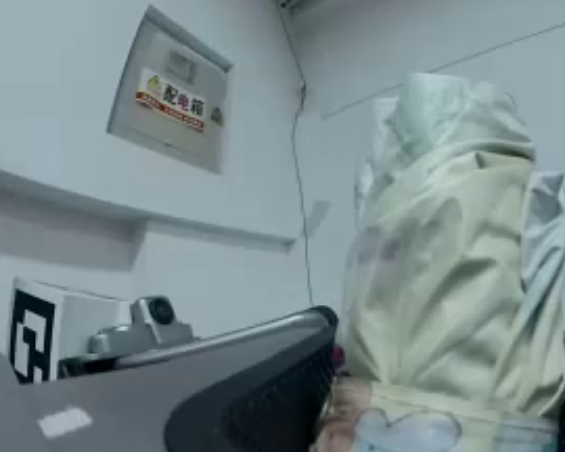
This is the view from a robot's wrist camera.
> closest to cam between pixel (436, 285) and pixel (283, 174)?
pixel (436, 285)
> Distance of pixel (296, 34) from the lens in metres? Digits only.
1.90
> Is pixel (490, 392) at a shallower depth than pixel (302, 21)? (Y/N)
Y
